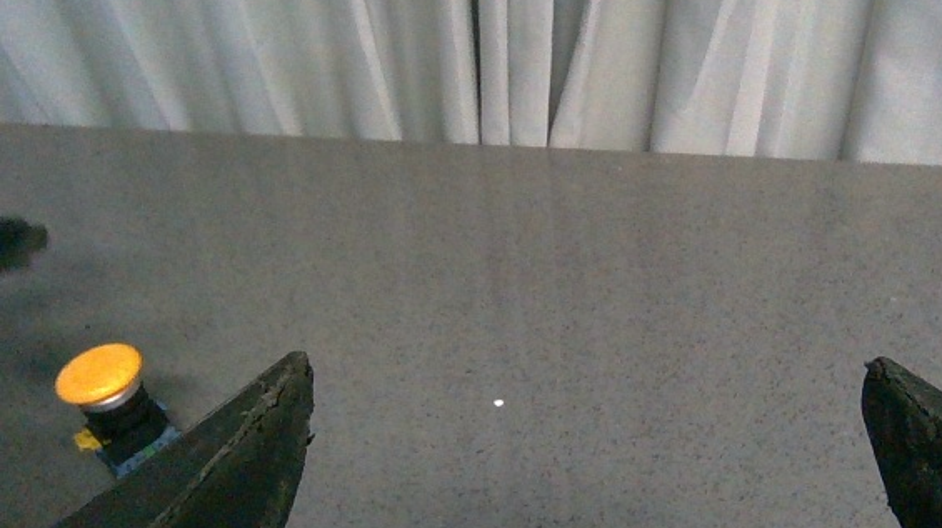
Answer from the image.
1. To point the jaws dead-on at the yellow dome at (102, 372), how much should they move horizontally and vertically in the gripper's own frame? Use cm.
23.0 cm to the left, then 16.4 cm down.
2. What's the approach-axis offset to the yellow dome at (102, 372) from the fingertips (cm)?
About 17.8 cm.
